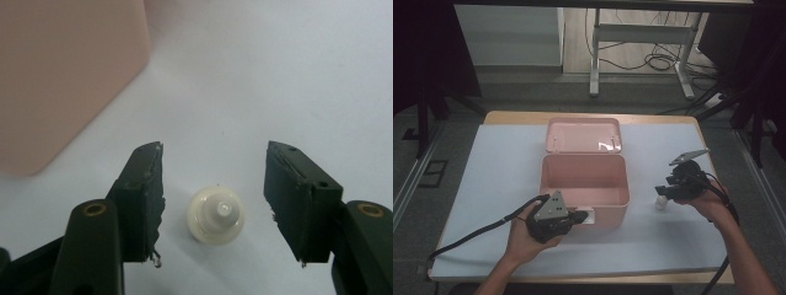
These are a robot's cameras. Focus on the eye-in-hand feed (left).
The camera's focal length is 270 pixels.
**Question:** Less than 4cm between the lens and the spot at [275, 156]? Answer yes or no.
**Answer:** no

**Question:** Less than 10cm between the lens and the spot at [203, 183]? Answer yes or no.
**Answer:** no

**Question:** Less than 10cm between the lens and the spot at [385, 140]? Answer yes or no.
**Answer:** no

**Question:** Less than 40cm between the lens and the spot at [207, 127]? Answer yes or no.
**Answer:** yes

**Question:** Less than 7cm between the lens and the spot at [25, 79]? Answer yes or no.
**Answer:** no

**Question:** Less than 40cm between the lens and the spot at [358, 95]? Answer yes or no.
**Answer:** yes

